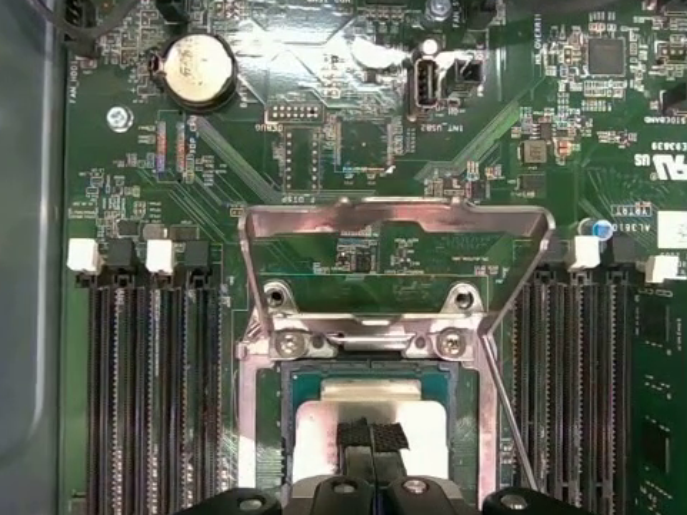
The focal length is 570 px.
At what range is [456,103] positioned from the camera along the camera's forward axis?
170mm

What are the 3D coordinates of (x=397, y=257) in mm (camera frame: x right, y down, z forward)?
(16, 0, 171)

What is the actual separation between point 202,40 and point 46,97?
4.8cm

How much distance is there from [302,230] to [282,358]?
0.038 m

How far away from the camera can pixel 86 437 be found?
0.166 metres

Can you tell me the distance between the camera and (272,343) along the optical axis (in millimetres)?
167

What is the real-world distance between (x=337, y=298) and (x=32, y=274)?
86 mm

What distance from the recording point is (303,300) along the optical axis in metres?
0.170

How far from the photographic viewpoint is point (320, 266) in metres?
0.170

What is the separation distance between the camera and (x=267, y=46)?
6.61 inches

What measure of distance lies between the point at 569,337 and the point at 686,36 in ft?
0.333

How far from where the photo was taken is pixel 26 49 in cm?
14.8

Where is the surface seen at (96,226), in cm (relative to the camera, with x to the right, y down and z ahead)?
(-7.4, -0.9, 16.7)

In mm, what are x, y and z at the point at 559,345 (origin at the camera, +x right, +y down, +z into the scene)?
(65, 26, 171)

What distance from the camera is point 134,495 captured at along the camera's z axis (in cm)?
16.7

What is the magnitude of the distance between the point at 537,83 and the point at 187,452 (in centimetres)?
15.3

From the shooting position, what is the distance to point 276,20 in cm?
16.8

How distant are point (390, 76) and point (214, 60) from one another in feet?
0.172
